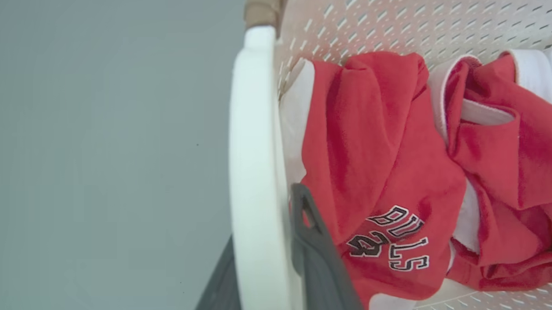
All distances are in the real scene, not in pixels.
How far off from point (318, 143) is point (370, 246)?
72 mm

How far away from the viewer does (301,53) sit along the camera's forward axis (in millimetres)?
152

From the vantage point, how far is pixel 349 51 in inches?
7.02

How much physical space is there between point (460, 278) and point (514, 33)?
17.6cm

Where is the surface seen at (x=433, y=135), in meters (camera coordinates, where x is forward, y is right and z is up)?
(0.171, 0.096, 0.012)

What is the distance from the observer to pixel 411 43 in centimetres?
19.1

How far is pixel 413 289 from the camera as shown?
0.154 m

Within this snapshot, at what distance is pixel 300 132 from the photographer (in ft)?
0.434

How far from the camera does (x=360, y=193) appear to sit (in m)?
0.137

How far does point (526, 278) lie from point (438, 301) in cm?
7.0

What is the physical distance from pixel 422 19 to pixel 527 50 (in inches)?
3.47

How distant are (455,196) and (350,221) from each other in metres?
0.073

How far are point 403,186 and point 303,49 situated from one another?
92mm

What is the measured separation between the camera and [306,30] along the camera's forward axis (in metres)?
0.145

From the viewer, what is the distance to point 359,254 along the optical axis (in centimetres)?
16.1

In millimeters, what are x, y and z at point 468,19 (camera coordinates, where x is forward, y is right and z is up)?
(183, 124, 87)

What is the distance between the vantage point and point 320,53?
167mm

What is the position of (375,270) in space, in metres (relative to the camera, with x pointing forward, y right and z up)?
(0.159, 0.059, -0.068)
